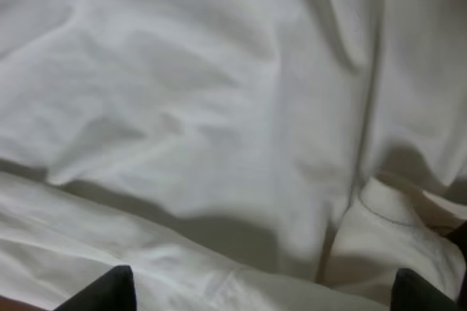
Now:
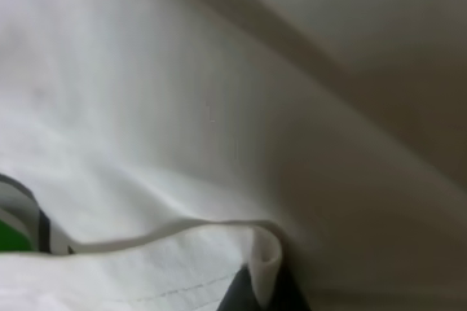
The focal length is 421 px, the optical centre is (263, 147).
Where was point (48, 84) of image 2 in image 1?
[220, 80]
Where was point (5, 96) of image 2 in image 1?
[199, 89]
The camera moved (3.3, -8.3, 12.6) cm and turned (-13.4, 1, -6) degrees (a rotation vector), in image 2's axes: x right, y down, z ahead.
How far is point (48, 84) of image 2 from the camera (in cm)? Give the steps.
Same point in image 1: (220, 80)
Lens distortion: small
Corrected for the turn = (220, 80) rotated by (13.4, -1, 6) degrees = (222, -32)
Shift in x = 222 - 48 = 174 px
Pixels from centre = 222 - 263 = -41 px
Depth = (focal length * move right - pixels from centre * move ahead) / shift = (421 * 3.3 - (-41) * 12.6) / 174 = (1389.3 - (-516.6)) / 174 = 1905.9 / 174 = 11.0 cm
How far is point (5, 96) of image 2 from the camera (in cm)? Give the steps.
Same point in image 1: (199, 89)
Lens distortion: small
Corrected for the turn = (199, 89) rotated by (13.4, -1, 6) degrees = (199, -24)
Shift in x = 199 - 5 = 194 px
Pixels from centre = 199 - 263 = -64 px
Depth = (focal length * move right - pixels from centre * move ahead) / shift = (421 * 3.3 - (-64) * 12.6) / 194 = (1389.3 - (-806.4)) / 194 = 2195.7 / 194 = 11.3 cm
